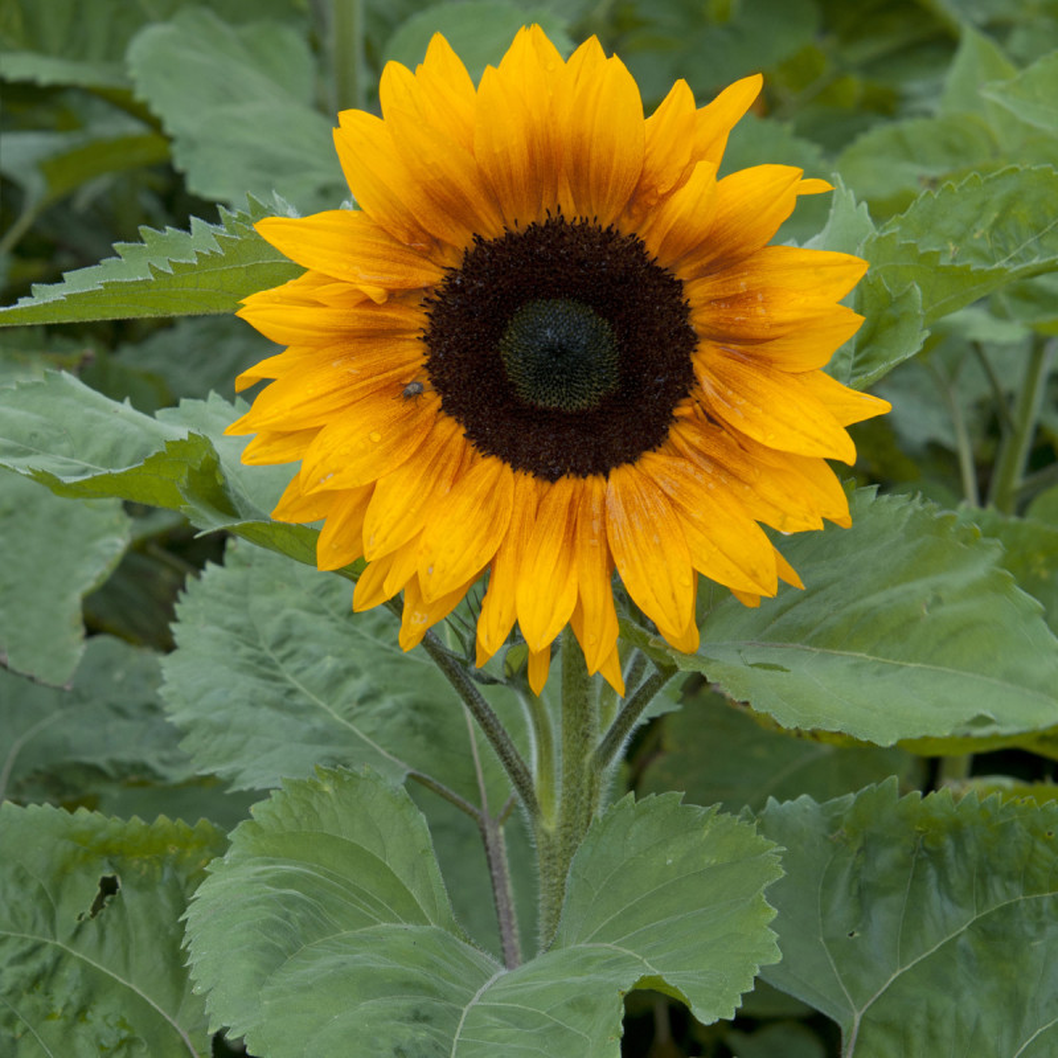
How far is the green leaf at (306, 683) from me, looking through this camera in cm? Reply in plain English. About 60.4 cm from the camera.
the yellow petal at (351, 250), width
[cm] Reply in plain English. That'd be about 1.6 cm.
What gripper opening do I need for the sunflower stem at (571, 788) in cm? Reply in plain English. 1.0 cm
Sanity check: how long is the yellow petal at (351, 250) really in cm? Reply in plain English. It comes to about 4.6 cm.
